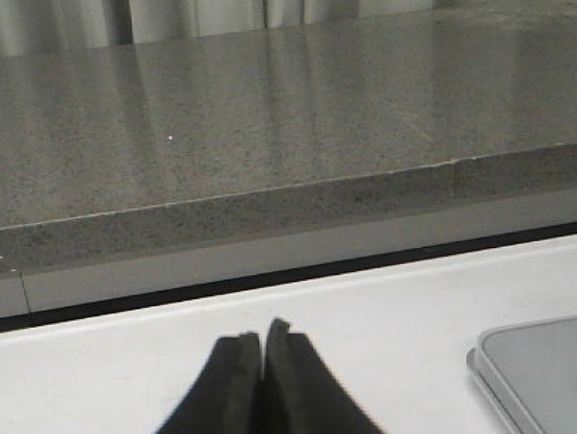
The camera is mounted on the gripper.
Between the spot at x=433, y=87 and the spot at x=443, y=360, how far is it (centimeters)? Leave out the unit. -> 38.6
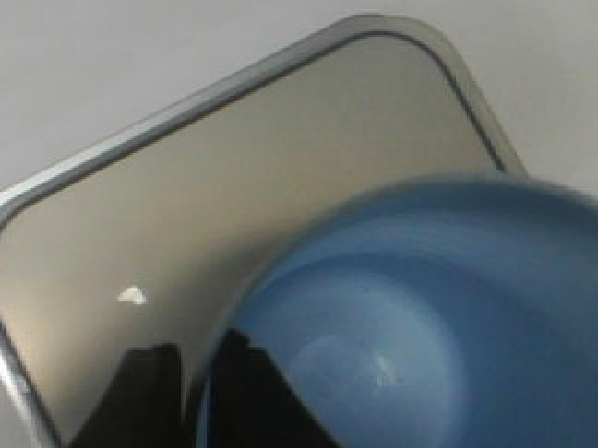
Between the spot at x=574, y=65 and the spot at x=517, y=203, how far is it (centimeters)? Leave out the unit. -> 13.7
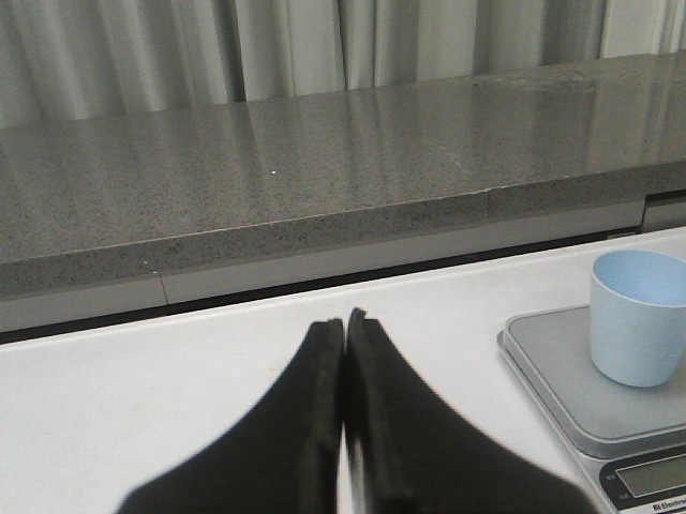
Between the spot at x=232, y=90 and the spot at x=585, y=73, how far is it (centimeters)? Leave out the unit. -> 74.5
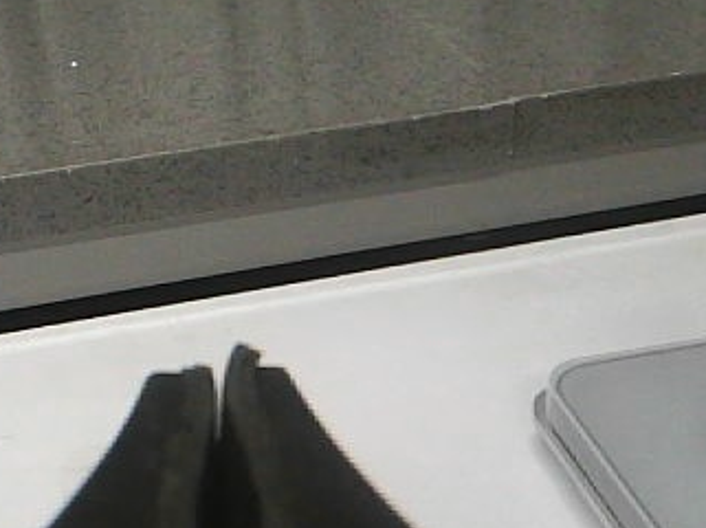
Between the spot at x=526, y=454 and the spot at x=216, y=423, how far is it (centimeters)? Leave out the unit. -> 39.7
